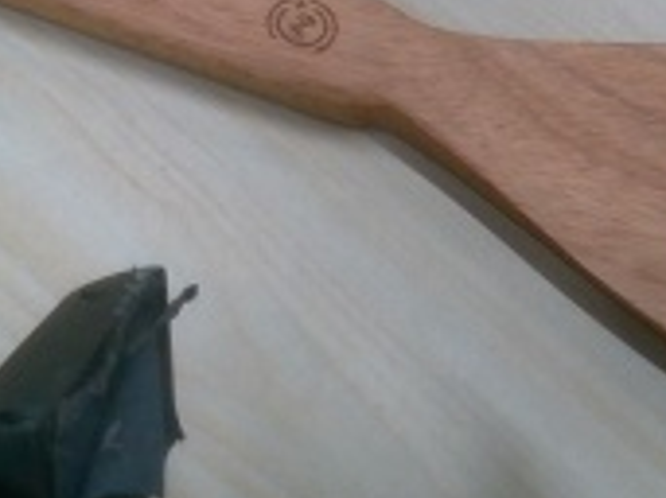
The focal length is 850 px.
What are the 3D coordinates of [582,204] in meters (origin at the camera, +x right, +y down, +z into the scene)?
(0.042, -0.007, 0.141)

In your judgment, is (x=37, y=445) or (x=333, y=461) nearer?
(x=37, y=445)

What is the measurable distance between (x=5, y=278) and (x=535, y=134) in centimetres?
8.8

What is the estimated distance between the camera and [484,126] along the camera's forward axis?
141 millimetres

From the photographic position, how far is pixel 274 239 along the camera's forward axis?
0.138 metres

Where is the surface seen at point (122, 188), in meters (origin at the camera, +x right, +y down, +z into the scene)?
(-0.033, -0.010, 0.137)

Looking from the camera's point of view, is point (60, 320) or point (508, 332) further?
point (508, 332)

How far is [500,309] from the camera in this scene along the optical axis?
139mm

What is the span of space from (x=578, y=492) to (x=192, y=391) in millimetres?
62

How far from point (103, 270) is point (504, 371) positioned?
0.065 metres

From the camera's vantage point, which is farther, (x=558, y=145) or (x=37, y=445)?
(x=558, y=145)

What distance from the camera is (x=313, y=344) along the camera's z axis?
133mm

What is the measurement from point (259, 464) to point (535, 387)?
0.046 metres

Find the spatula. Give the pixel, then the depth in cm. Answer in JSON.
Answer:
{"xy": [547, 126], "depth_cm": 14.3}

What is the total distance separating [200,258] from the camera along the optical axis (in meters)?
0.135

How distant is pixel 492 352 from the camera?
137mm

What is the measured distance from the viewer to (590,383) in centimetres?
13.7

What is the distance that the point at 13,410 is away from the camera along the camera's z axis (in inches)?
2.58
